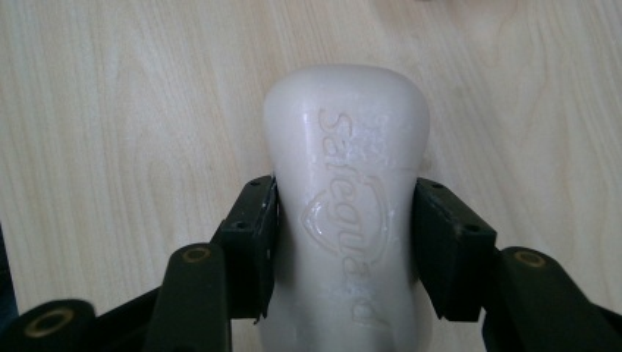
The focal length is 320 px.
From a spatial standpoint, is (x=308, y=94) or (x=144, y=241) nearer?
(x=308, y=94)

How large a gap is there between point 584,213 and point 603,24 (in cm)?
9.1

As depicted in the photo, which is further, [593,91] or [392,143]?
[593,91]

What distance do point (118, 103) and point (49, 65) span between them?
37mm

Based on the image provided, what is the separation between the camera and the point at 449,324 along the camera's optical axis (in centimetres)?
13.3

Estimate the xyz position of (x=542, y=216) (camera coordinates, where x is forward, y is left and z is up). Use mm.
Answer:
(144, -105, -19)

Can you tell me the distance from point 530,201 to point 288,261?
0.419 ft

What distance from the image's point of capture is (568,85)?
0.487ft

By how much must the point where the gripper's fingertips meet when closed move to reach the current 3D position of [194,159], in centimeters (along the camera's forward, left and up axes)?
(3.1, 6.1, 1.4)

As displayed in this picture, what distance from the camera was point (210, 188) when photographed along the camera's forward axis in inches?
5.60

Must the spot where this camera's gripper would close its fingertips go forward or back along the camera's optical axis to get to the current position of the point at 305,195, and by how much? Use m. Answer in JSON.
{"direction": "back", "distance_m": 0.042}

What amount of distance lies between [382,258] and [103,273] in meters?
0.130

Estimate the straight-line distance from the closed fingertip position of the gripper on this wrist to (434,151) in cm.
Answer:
6.1

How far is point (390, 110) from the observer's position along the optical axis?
2.79 inches

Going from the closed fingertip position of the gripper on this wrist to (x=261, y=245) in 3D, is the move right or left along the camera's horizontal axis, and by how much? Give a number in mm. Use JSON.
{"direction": "left", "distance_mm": 19}

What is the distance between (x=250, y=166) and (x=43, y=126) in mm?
95

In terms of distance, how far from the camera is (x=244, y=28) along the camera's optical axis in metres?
0.149

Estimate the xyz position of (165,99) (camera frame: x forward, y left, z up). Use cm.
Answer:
(14.5, 6.6, 3.5)

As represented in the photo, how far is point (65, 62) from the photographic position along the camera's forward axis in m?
0.146

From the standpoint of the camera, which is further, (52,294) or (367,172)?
(52,294)

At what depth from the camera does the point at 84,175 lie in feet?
0.465

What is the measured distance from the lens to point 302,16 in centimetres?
14.9

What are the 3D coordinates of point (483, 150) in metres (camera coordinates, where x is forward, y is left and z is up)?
(0.146, -0.079, 0.012)

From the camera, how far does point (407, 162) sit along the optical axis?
0.072 m

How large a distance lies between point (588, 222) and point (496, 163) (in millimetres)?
49
